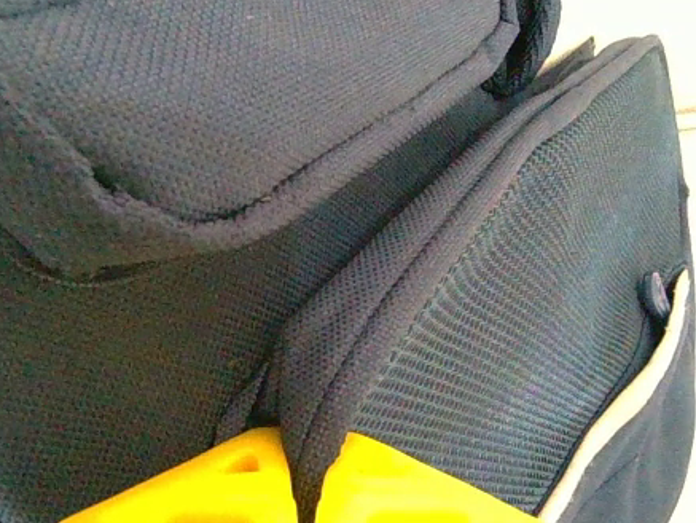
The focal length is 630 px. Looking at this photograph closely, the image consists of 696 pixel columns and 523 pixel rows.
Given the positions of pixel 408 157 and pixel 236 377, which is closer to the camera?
pixel 236 377

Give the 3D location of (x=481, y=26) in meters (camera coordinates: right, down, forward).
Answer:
(0.029, -0.051, 0.140)

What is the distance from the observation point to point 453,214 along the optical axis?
0.119 m

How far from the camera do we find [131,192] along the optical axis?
7.5cm

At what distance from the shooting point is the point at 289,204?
0.093m

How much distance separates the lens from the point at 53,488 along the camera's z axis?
0.081 m

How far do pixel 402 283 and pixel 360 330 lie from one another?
1.3cm

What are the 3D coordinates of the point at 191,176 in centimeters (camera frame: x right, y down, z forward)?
(-2.0, -1.1, 8.1)

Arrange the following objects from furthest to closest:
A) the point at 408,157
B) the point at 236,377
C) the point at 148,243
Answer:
the point at 408,157, the point at 236,377, the point at 148,243

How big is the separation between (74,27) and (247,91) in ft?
0.082

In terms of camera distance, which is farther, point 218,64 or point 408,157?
point 408,157

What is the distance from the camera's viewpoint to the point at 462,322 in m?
0.118

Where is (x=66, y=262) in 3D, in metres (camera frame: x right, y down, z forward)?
(-0.035, 0.000, 0.075)

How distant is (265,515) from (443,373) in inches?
2.15

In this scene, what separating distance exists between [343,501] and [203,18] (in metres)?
0.067

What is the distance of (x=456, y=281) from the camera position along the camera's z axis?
4.51 inches

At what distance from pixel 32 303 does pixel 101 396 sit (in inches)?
0.65

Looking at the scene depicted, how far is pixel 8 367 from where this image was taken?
77 mm

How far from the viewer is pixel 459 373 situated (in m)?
0.119

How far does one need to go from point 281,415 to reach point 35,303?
37 mm

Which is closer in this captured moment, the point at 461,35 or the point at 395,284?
the point at 395,284

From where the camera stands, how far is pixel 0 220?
0.230 ft

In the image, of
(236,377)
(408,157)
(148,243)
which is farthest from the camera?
(408,157)
